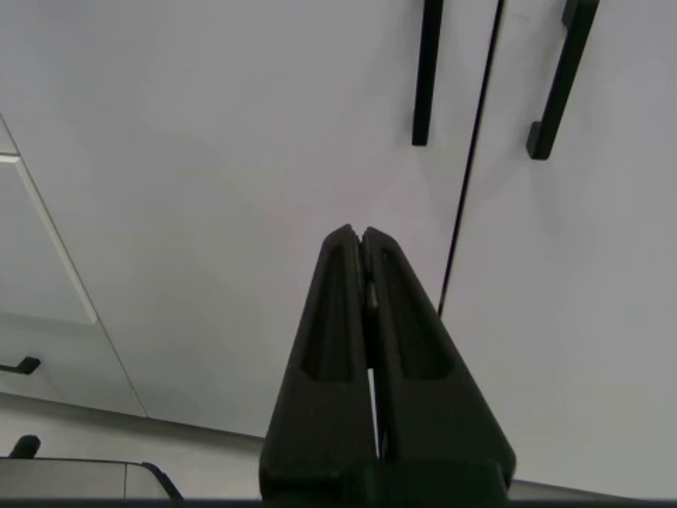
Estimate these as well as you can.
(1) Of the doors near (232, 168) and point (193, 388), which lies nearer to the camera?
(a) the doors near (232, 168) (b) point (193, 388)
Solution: a
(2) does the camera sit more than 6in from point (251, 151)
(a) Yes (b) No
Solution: a
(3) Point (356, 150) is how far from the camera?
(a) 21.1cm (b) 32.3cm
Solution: b
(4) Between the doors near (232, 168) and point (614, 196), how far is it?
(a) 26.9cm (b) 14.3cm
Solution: a
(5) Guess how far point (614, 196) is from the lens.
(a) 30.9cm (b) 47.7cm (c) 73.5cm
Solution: a
